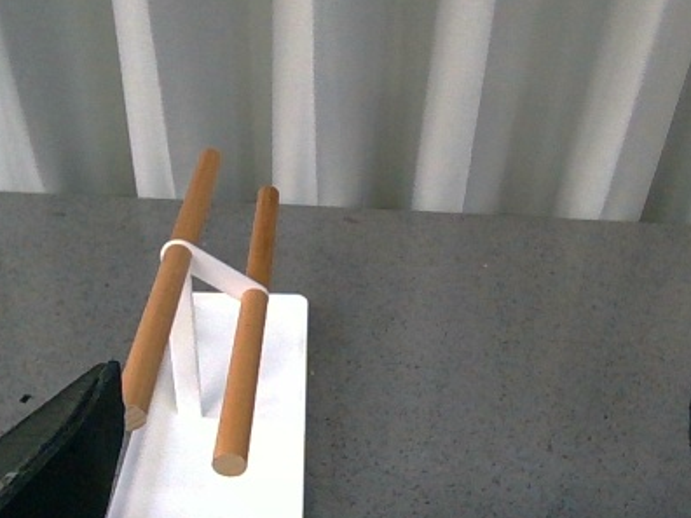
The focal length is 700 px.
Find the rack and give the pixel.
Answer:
(210, 478)

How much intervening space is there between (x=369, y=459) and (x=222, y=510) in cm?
9.5

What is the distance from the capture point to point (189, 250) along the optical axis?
375 mm

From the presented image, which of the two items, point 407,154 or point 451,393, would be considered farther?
point 407,154

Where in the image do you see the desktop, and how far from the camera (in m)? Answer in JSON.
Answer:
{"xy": [515, 412], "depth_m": 0.475}

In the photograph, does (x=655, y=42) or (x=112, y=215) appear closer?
(x=655, y=42)

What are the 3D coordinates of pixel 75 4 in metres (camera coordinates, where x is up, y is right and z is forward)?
(0.231, -0.244, 0.621)

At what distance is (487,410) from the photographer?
1.557 feet

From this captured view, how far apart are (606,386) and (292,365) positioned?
0.226m

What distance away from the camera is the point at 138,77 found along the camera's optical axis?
624 mm

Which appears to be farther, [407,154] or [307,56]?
[407,154]

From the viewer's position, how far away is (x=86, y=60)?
0.654 metres

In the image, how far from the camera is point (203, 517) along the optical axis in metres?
0.388

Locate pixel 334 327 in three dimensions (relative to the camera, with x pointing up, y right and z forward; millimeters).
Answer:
(-53, -9, 543)

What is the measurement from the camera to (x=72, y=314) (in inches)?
21.10

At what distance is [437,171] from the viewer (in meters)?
0.684

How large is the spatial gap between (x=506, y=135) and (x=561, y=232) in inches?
4.38

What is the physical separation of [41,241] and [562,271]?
0.471 metres

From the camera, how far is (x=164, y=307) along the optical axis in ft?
1.080
